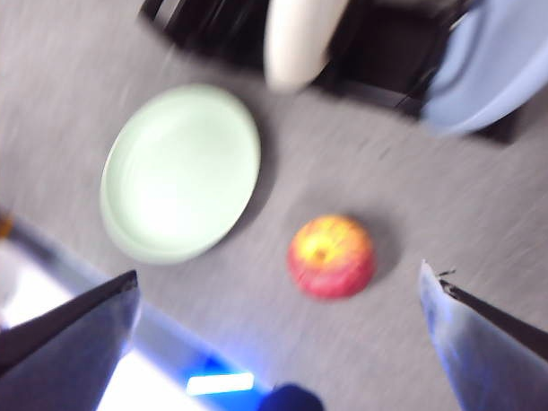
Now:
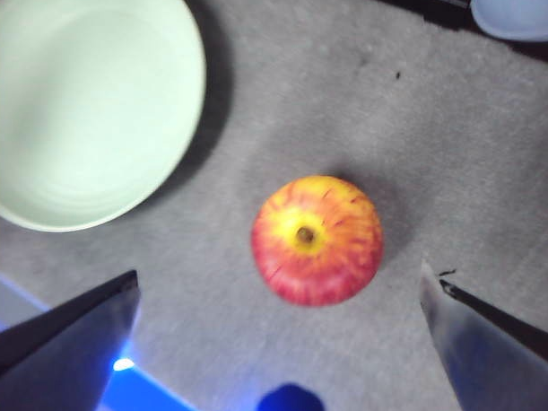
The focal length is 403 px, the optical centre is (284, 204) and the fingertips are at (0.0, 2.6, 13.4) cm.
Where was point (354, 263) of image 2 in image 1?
[352, 266]
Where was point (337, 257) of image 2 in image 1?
[341, 262]
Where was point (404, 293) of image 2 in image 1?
[396, 296]
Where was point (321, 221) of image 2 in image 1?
[331, 241]
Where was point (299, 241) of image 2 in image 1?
[318, 255]
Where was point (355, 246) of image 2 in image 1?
[352, 255]
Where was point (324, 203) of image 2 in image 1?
[332, 229]
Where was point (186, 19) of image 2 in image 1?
[248, 122]
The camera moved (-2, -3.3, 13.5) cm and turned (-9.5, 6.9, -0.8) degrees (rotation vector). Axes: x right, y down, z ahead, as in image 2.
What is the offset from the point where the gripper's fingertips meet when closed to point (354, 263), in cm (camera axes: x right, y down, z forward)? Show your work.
In image 1: (352, 266)
Lens distortion: small
Without the rotation = (352, 266) rotated by (9.5, -6.9, 0.8) degrees = (302, 199)
Disparity in y = 199 - 263 = -64 px
Pixels from centre = 199 - 204 = -5 px
Depth = (focal length * move down - pixels from centre * move ahead) / disparity = (403 * (-3.3) - (-5) * 13.5) / (-64) = (-1329.9 - (-67.5)) / (-64) = -1262.4 / (-64) = 19.7 cm
Right of the camera = (x - centre x) * depth / focal length = (354 - 284) * 19.7 / 403 = 3.4 cm
Down from the camera = (y - centre y) * depth / focal length = (263 - 204) * 19.7 / 403 = 2.9 cm
From the fingertips = (right, down, depth) - fingertips = (3.4, 2.9, 19.7) - (0.0, 2.6, 13.4) = (3.4, 0.3, 6.3) cm
Between the fingers? no
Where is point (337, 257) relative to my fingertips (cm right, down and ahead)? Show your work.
In image 1: (341, 262)
Lens distortion: small
Without the rotation = (341, 262) rotated by (9.5, -6.9, 0.8) degrees = (291, 195)
Disparity in y = 195 - 257 = -62 px
Pixels from centre = 195 - 204 = -9 px
Depth = (focal length * move down - pixels from centre * move ahead) / disparity = (403 * (-3.3) - (-9) * 13.5) / (-62) = (-1329.9 - (-121.5)) / (-62) = -1208.4 / (-62) = 19.5 cm
Right of the camera = (x - centre x) * depth / focal length = (337 - 284) * 19.5 / 403 = 2.6 cm
Down from the camera = (y - centre y) * depth / focal length = (257 - 204) * 19.5 / 403 = 2.6 cm
From the fingertips = (right, down, depth) - fingertips = (2.6, 2.6, 19.5) - (0.0, 2.6, 13.4) = (2.6, 0.0, 6.1) cm
Between the fingers? no
